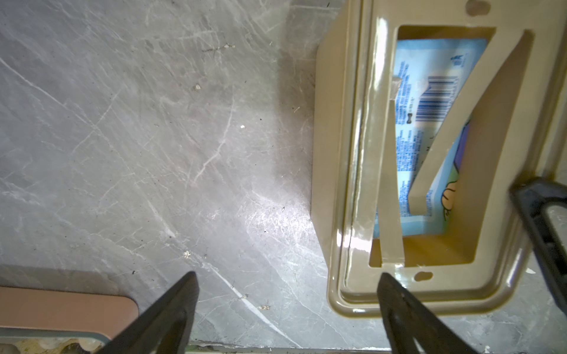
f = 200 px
Operator: how far to the tissue paper seen at (x=430, y=107) from the fingertips
Give it in centimetres. Leave out the unit.
Robot: 13.4
